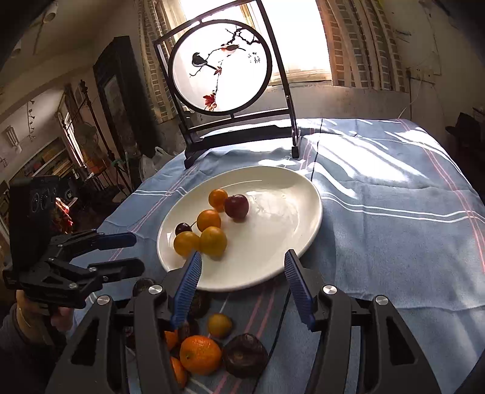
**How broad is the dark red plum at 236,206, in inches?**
1.5 inches

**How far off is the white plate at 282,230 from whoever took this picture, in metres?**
0.253 metres

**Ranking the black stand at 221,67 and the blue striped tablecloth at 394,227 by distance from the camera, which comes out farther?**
The black stand

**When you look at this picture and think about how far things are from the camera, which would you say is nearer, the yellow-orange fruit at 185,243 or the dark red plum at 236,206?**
The yellow-orange fruit

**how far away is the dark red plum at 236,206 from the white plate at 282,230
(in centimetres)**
7.9 centimetres

